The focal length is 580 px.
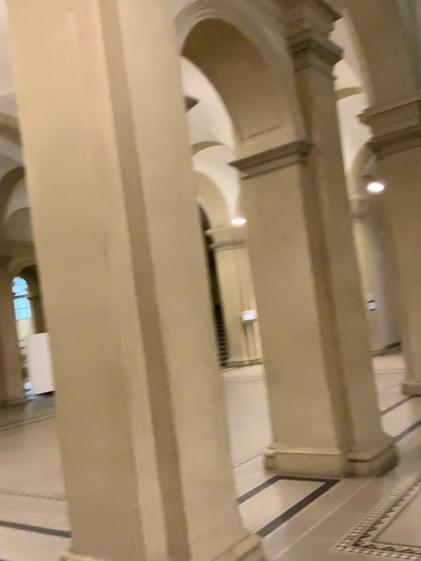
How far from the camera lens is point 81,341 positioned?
351 cm

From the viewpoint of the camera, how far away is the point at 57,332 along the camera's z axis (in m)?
3.61

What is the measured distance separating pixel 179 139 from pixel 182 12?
2.95ft

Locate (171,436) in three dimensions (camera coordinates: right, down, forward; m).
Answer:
(-0.23, 0.92, 3.39)

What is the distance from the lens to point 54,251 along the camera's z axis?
3.63 m

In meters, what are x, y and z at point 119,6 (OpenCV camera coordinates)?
(-0.54, -1.64, 3.56)

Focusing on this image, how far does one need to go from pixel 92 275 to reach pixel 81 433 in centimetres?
97

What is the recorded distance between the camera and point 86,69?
3.48 meters

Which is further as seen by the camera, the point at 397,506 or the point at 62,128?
the point at 397,506

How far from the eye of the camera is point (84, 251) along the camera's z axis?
3.48 m

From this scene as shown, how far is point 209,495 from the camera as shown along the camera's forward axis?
3499mm

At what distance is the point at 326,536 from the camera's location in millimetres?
3926

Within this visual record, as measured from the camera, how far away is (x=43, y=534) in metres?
4.70

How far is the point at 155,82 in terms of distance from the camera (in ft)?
12.1

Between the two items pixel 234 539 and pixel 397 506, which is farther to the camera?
pixel 397 506

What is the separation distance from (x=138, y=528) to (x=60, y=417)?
85 cm

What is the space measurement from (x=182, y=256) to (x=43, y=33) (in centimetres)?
162

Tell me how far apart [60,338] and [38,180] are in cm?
102

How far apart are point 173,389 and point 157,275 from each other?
689mm

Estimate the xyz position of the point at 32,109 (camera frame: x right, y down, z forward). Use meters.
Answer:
(-1.13, -1.08, 3.76)
